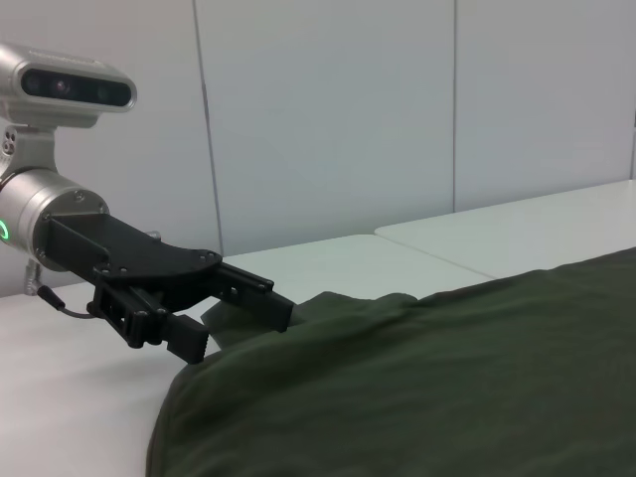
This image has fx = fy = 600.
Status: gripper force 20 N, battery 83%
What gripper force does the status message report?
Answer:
The reported gripper force is 20 N.
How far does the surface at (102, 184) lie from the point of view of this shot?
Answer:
31.0 in.
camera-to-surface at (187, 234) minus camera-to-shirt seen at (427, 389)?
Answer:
by 16.3 in
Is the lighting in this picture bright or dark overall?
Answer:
The scene is brightly and fairly evenly lit.
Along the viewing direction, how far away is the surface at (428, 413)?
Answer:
Around 15.6 in.
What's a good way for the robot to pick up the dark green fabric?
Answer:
Pinch an edge and lift gently
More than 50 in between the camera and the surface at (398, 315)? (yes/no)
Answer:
no
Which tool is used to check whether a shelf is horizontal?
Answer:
A spirit level
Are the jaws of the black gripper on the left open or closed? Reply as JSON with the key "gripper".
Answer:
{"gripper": "open"}
